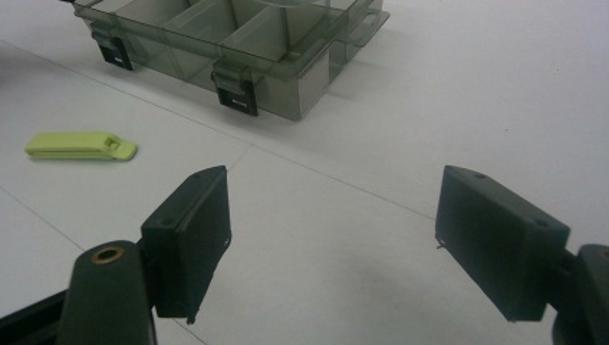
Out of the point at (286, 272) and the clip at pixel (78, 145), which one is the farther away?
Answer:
The clip at pixel (78, 145)
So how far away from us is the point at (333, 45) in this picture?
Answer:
18.6 cm
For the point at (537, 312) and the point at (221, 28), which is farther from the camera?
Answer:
The point at (221, 28)
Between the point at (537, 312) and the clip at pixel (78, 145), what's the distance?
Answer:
21.4 cm
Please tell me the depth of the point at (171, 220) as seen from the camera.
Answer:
6.7 cm
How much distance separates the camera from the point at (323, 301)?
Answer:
12.8 cm
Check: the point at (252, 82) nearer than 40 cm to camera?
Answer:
Yes
